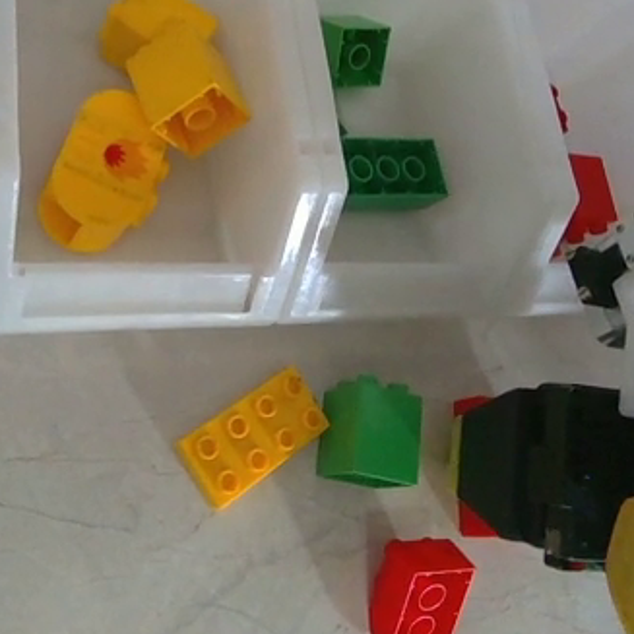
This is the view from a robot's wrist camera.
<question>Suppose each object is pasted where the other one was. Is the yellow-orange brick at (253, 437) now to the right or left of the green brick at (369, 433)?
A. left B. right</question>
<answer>B</answer>
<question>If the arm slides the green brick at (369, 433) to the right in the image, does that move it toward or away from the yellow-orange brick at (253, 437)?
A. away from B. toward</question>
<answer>A</answer>
